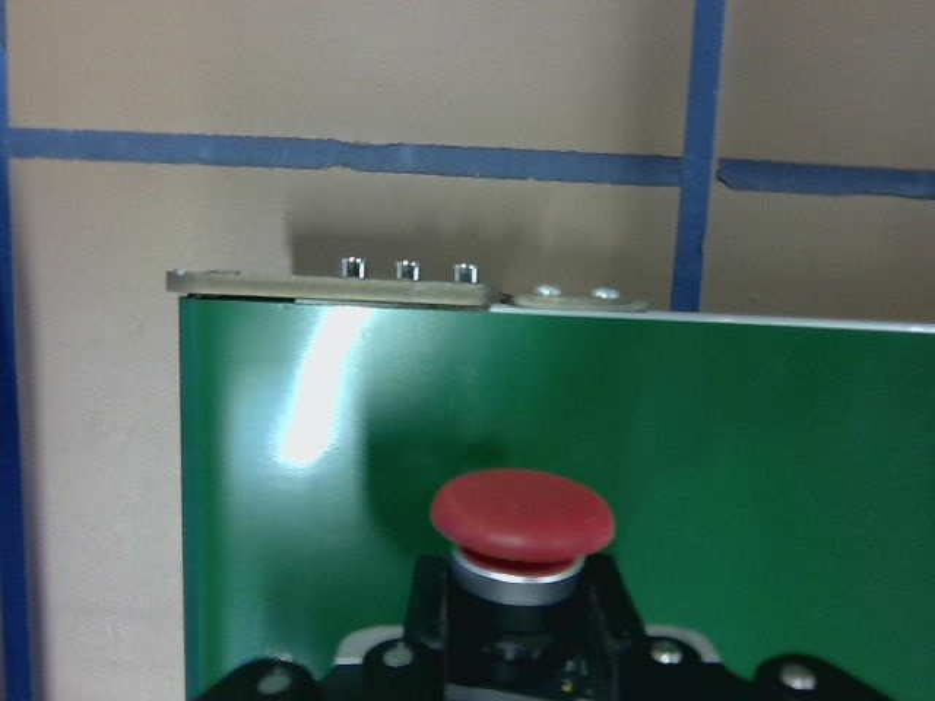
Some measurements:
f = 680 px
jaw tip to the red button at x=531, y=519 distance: 0.03 m
